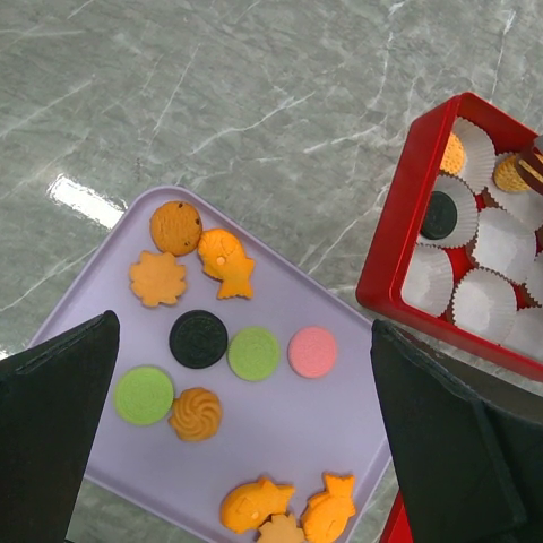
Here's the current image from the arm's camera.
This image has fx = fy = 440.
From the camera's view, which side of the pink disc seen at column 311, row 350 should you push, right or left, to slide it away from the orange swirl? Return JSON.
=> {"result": "left"}
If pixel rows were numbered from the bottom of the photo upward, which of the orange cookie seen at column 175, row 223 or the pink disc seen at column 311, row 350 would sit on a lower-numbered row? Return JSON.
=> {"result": "the pink disc"}
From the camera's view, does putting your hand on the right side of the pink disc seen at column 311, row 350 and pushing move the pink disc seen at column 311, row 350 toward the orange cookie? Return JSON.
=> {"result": "yes"}
